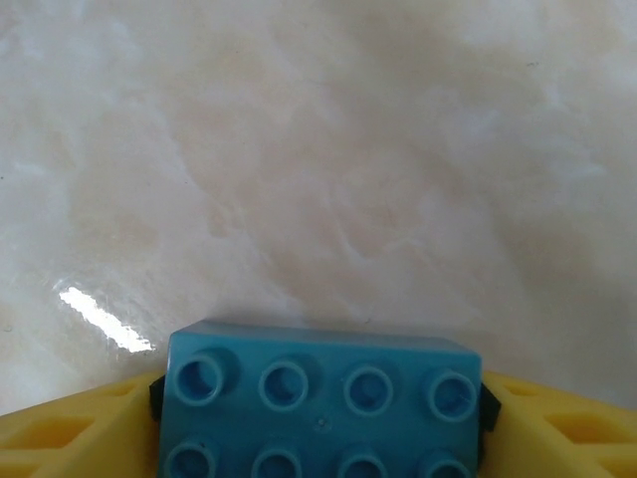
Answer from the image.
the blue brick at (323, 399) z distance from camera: 7.7 cm.
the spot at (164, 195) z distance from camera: 9.9 cm.
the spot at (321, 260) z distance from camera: 9.9 cm.
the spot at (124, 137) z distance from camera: 10.0 cm.
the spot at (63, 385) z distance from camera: 9.4 cm.
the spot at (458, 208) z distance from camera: 10.1 cm.
